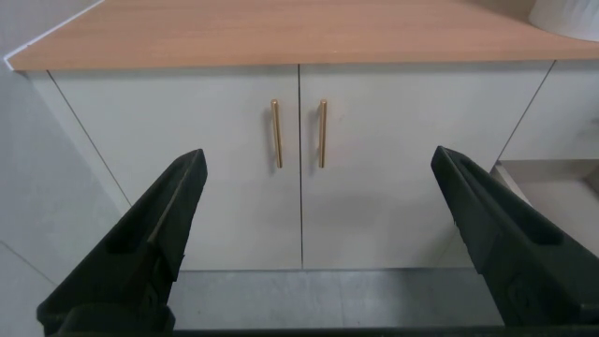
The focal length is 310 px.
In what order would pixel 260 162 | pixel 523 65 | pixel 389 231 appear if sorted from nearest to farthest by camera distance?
pixel 523 65
pixel 260 162
pixel 389 231

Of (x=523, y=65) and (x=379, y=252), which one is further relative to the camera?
(x=379, y=252)

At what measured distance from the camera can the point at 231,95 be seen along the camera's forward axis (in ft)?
1.63

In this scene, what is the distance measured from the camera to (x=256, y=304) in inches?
37.21

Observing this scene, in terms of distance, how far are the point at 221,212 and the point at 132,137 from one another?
0.26m

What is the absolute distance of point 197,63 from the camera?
0.45m

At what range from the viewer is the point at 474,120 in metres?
0.54

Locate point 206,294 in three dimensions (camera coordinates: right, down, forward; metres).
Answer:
(-0.291, 0.400, 0.967)

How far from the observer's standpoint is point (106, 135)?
560 mm

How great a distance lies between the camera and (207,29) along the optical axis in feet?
1.74

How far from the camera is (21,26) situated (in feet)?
1.58

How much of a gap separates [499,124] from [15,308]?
862mm

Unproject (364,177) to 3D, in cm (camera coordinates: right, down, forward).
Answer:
(14.0, 1.7, 63.7)

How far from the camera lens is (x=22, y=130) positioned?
1.571ft

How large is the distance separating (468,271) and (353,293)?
396 mm

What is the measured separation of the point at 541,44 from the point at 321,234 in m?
0.58

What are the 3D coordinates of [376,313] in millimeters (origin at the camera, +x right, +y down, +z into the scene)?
(243, 442, 927)

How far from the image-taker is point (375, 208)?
2.339ft

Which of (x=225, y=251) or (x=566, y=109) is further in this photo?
(x=225, y=251)

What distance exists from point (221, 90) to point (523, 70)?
0.47 meters

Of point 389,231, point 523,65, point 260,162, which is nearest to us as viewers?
point 523,65

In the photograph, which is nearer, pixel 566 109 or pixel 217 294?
pixel 566 109

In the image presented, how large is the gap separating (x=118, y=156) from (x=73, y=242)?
0.611 feet
